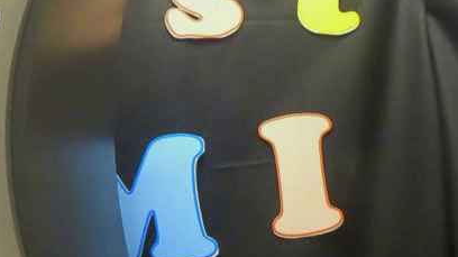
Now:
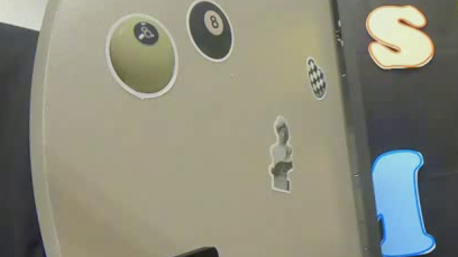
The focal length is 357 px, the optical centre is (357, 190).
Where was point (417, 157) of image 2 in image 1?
[197, 143]
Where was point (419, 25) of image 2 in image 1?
out of view
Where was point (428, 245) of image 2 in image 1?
[210, 250]
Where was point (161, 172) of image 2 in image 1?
out of view
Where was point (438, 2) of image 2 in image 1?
out of view
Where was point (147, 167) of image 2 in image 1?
out of view
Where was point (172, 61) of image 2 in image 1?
out of view
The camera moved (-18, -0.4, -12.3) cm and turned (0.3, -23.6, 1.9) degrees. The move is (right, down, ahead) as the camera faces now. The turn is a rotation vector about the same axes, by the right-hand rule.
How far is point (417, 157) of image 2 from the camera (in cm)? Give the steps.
Match in image 1: (197, 143)
Lens distortion: too large to triangulate
Estimated depth ≈ 87.7 cm
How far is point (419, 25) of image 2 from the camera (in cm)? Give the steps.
Match in image 1: out of view, so can't triangulate
Estimated depth ≈ 89.0 cm
